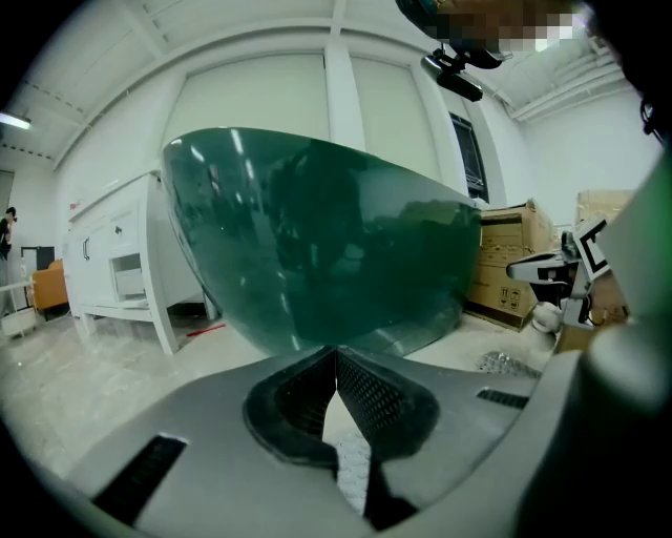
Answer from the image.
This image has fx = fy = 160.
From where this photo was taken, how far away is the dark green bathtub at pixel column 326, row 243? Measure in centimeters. ~28cm
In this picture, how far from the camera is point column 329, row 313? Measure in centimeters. ~32cm
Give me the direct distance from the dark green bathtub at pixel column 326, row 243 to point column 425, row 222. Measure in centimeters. ~26cm
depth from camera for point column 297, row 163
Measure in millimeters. ~229mm
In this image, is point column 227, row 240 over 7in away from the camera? yep
